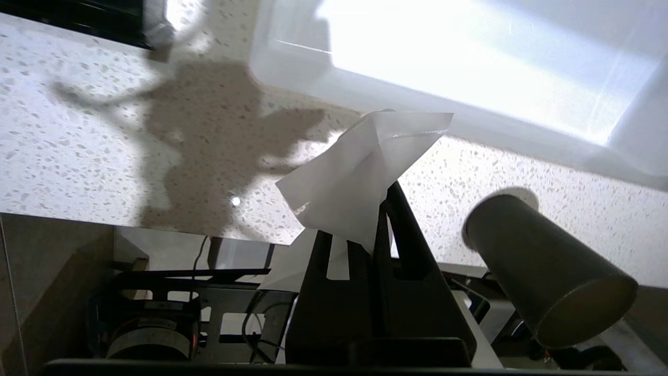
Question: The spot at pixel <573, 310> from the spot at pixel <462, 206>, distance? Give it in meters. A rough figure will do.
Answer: approx 0.12 metres

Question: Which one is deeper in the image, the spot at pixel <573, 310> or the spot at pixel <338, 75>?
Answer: The spot at pixel <338, 75>, I'd say.

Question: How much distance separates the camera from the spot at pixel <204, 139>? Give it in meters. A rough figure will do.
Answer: It's about 0.24 metres away.

